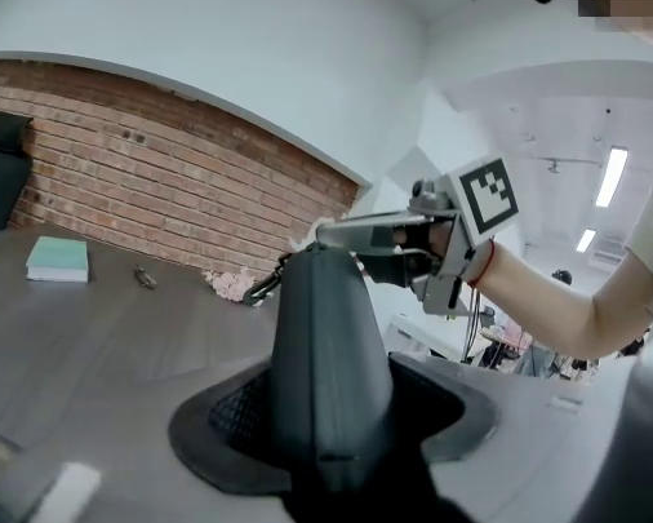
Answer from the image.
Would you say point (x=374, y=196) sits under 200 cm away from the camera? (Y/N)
Y
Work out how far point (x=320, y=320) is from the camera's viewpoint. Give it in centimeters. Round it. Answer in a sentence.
Point (x=320, y=320) is at a depth of 10 cm.
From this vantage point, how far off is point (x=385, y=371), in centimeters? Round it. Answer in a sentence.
The distance from the camera to point (x=385, y=371) is 9 cm.
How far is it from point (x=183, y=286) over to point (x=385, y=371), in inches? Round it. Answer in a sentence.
From point (x=183, y=286) to point (x=385, y=371) it is 27 in.
